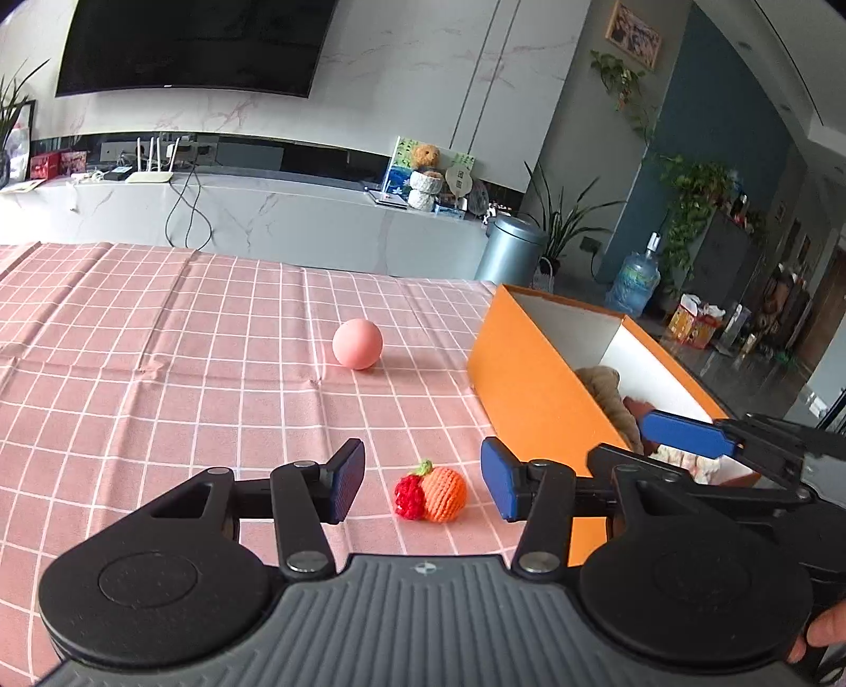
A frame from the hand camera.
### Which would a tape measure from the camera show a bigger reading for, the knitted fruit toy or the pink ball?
The pink ball

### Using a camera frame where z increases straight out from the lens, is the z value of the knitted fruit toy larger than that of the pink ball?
No

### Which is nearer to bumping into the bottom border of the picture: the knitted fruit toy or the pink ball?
The knitted fruit toy

